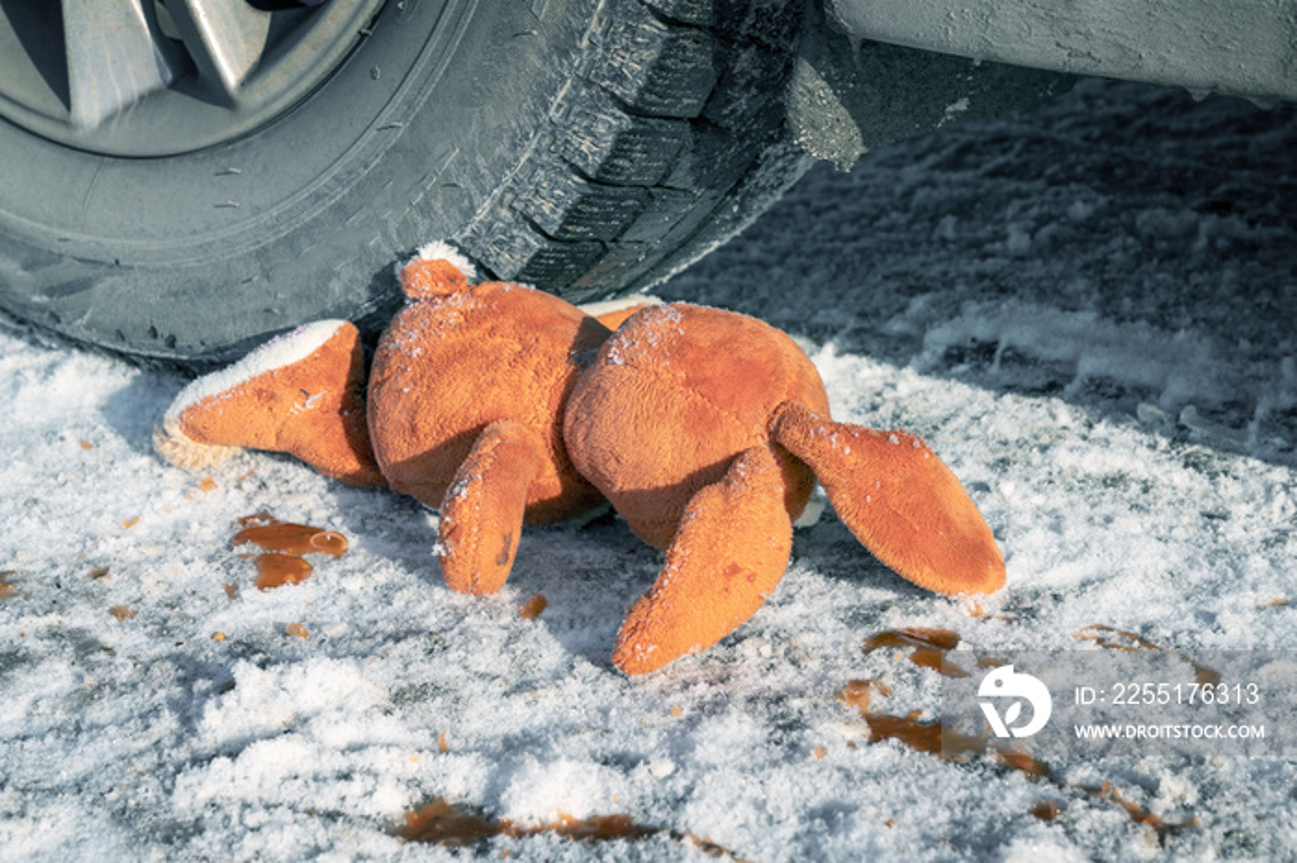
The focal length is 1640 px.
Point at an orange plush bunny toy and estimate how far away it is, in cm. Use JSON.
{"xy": [586, 437], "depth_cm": 83.4}
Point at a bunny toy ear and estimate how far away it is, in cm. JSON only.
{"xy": [897, 500], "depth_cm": 77.6}
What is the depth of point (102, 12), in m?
0.986
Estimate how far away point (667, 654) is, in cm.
74.7
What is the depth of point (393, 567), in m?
0.862
